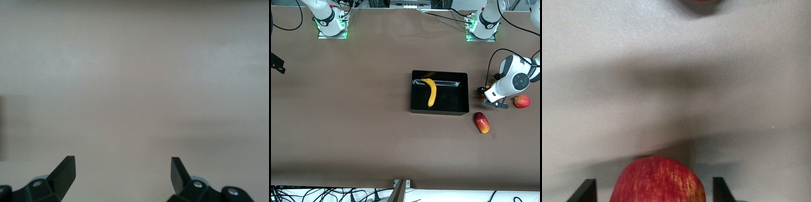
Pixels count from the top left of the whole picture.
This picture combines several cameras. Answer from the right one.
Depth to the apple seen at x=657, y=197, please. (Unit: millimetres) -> 116 mm.
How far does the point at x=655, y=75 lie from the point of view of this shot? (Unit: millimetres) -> 146 mm.
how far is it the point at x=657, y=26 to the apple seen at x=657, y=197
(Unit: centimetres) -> 10.5 cm.
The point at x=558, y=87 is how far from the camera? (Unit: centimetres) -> 14.3 cm.
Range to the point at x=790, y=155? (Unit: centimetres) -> 17.5 cm.
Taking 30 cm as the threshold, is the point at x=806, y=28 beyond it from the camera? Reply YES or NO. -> NO.
